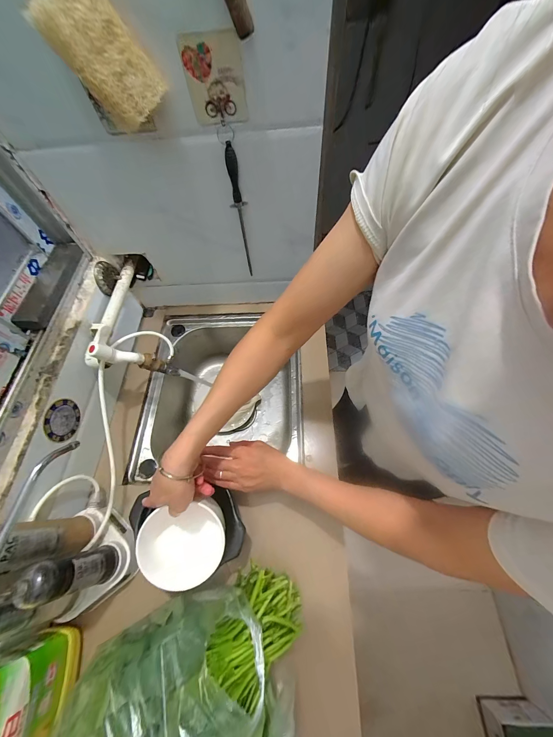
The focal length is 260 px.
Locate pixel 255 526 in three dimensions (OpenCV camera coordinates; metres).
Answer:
(-0.041, 0.305, 0.511)

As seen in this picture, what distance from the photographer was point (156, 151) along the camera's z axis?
0.41m

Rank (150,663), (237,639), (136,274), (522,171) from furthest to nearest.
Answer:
(136,274) → (237,639) → (150,663) → (522,171)

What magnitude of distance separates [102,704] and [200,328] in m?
0.67

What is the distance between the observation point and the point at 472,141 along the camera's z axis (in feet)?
0.55

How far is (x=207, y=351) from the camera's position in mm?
804

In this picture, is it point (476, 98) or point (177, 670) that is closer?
point (476, 98)

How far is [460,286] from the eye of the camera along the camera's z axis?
195 mm

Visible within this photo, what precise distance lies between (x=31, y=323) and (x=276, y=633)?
62.8 cm

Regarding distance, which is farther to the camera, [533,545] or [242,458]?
[242,458]

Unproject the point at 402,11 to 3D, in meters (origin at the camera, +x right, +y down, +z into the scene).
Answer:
(0.157, -0.447, 0.331)

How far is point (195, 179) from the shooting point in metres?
0.43

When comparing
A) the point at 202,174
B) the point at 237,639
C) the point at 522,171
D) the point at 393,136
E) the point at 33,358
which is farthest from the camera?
the point at 33,358

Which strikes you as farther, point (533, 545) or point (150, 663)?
point (150, 663)

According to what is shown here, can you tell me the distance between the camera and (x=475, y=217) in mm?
176

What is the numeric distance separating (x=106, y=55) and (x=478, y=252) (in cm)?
43.2

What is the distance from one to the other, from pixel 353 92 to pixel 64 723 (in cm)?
89.5

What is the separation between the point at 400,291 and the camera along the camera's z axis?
0.23 m

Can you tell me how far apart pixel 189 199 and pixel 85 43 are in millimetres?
199

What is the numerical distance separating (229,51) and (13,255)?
0.49 metres

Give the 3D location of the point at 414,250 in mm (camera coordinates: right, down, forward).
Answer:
(113, -97, 217)

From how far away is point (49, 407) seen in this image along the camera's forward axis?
1.490 ft

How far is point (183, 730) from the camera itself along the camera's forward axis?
0.964ft
